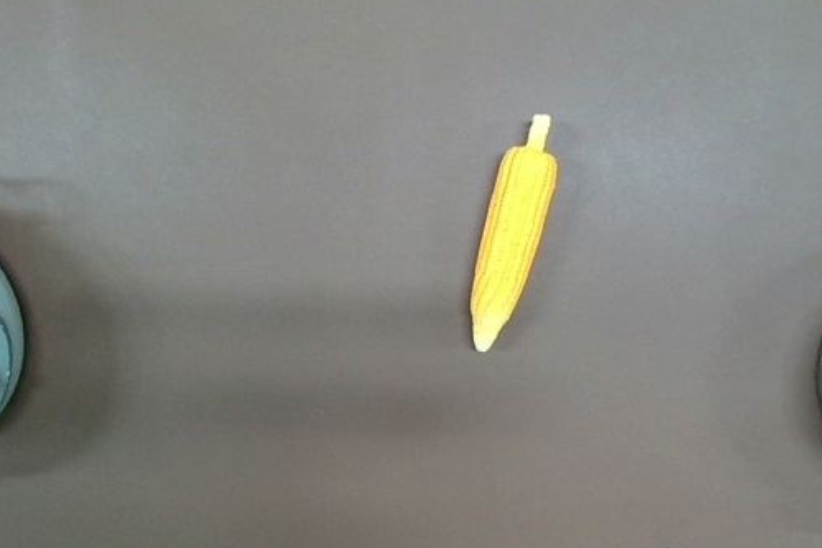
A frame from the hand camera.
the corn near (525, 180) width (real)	2in
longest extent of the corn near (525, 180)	8in
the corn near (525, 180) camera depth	21in
